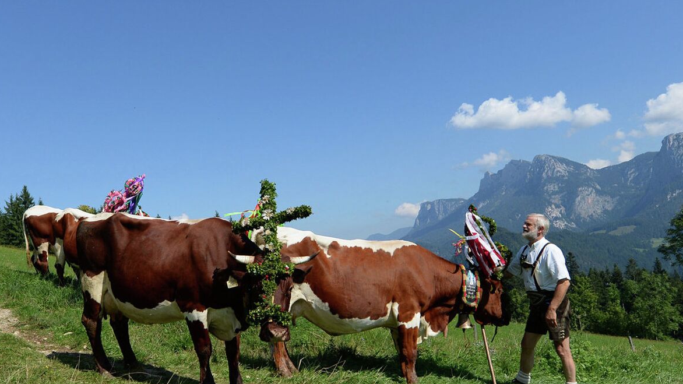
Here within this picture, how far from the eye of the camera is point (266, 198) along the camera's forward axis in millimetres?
6228

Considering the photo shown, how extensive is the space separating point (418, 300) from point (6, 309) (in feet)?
30.9

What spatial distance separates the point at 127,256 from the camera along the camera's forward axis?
6.99 meters

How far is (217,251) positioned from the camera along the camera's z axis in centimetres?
650

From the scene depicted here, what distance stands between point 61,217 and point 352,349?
8.51 meters

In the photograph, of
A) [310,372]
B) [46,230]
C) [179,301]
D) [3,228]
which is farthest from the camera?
[3,228]

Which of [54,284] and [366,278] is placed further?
[54,284]

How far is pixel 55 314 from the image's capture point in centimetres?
1090

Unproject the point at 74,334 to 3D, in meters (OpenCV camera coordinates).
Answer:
(-5.03, 2.68, 9.56)

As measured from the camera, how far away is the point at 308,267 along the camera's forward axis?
7.18 meters

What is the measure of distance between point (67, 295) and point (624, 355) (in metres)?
13.1

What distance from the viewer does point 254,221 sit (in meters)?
6.08

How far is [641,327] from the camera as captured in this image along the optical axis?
74.7m

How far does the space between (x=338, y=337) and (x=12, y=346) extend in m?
6.26

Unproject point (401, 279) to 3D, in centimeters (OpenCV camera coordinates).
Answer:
(100, 153, 932)

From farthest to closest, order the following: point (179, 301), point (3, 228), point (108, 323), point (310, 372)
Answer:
point (3, 228) → point (108, 323) → point (310, 372) → point (179, 301)

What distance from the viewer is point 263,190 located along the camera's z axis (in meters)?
6.29

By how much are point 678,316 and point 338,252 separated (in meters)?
82.0

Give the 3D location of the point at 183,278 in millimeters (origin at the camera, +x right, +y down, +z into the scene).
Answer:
(-2007, 1099, 6619)

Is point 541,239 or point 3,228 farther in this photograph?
point 3,228

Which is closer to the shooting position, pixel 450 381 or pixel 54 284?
pixel 450 381

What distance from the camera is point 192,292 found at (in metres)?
6.57

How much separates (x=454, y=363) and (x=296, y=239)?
4.06 metres
